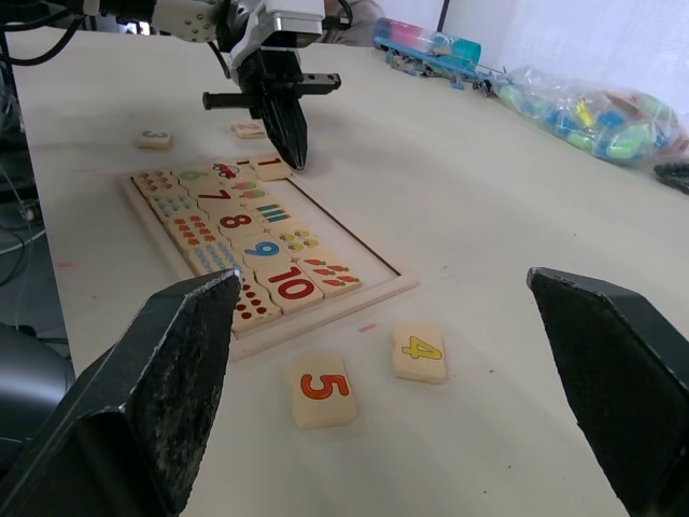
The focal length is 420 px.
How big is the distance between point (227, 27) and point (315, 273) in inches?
10.35

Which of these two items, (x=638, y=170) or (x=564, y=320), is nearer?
(x=564, y=320)

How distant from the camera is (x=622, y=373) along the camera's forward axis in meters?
0.069

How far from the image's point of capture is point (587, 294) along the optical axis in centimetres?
7.9

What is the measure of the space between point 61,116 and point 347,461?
41.2 centimetres

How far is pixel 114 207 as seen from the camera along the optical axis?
28.6 cm

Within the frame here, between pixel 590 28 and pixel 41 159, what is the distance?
88.7 cm

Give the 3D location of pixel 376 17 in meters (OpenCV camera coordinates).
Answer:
(0.085, -0.600, 1.045)

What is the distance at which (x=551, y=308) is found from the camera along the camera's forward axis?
93 mm

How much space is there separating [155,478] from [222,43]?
407 mm

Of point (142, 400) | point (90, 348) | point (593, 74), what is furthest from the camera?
point (593, 74)

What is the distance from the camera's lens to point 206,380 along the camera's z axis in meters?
0.080

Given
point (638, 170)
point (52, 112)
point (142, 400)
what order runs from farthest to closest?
point (638, 170) → point (52, 112) → point (142, 400)

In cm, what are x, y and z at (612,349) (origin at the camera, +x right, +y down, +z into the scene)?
(4.7, 1.6, 7.2)

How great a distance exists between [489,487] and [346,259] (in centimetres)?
15.3

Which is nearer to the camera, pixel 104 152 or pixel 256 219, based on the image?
pixel 256 219

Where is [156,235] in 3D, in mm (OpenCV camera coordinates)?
(-118, -14, 266)

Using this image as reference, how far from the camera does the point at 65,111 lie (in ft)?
1.335

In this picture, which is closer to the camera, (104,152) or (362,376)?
(362,376)

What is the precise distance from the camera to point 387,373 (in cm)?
20.7

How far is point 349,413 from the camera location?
185mm

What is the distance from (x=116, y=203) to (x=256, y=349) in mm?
166

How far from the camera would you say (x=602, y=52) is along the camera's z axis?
752 millimetres
